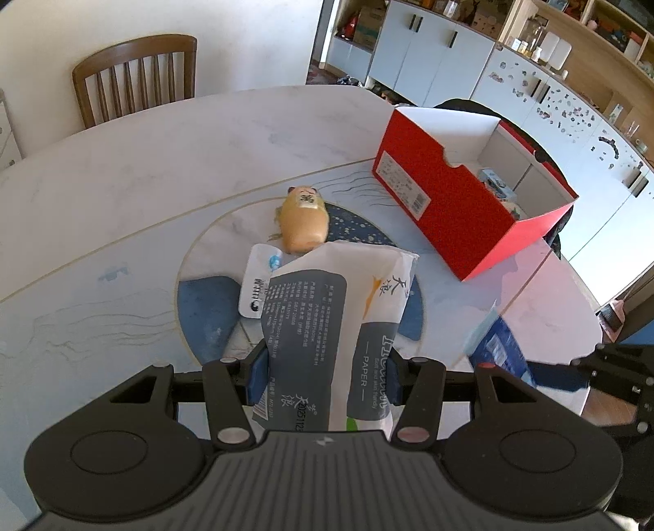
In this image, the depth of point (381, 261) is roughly 123mm.
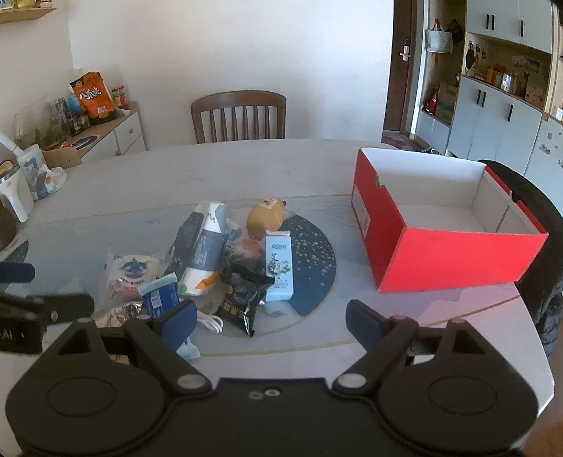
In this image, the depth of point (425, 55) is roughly 1570mm.
